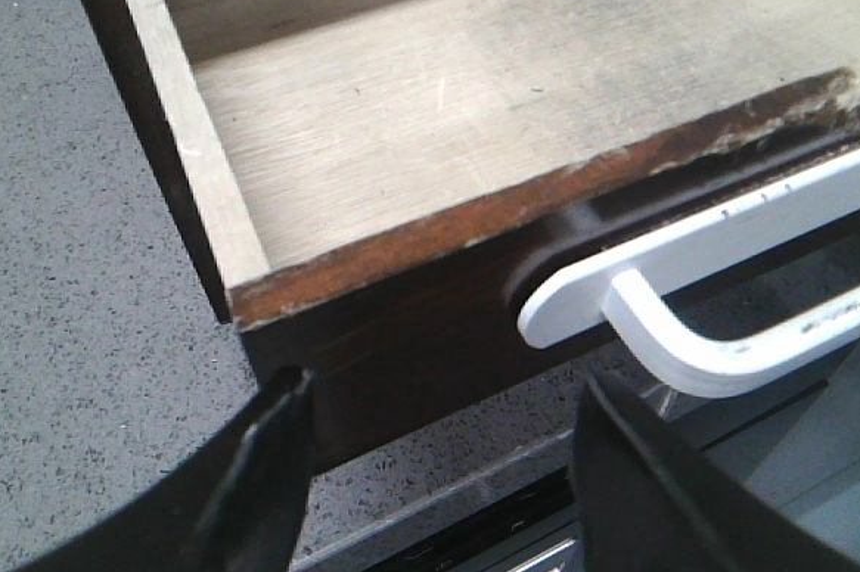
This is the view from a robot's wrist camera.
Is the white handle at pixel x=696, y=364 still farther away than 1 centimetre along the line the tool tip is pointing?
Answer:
Yep
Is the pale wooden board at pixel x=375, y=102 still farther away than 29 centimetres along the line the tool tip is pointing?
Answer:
Nope
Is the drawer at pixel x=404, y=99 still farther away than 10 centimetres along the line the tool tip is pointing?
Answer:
Yep
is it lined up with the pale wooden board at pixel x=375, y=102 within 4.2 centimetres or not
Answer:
Yep
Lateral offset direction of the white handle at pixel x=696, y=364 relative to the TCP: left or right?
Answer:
right
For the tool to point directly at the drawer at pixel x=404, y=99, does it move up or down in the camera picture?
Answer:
up
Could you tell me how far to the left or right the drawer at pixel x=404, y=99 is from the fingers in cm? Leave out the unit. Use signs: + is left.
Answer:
+1.2
